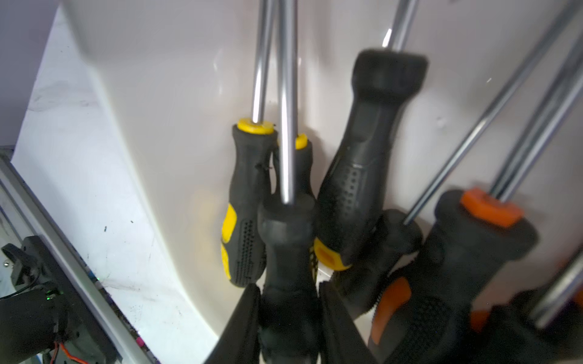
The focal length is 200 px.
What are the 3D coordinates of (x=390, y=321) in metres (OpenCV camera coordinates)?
(0.042, 0.055, 0.085)

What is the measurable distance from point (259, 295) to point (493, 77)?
0.108m

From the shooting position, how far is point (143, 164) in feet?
0.204

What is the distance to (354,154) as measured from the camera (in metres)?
0.069

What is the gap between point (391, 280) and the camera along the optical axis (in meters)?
0.090

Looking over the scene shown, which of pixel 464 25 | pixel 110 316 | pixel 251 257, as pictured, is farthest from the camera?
pixel 110 316

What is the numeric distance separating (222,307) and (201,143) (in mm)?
85

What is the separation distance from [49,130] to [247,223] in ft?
1.170

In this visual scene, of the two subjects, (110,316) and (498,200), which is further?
(110,316)

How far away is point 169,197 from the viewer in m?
0.075

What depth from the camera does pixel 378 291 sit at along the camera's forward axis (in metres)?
0.093

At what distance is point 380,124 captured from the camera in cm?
6.4

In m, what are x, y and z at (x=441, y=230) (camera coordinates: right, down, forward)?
(0.052, 0.016, 0.069)

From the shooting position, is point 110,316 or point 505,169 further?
point 110,316

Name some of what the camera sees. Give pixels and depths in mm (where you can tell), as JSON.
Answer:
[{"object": "all-black screwdriver", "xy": [289, 239]}, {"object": "box wall", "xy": [173, 94], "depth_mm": 63}, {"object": "orange-and-black handle", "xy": [473, 239], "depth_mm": 61}]

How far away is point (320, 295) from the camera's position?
88mm

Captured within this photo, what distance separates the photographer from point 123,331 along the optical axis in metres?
0.211
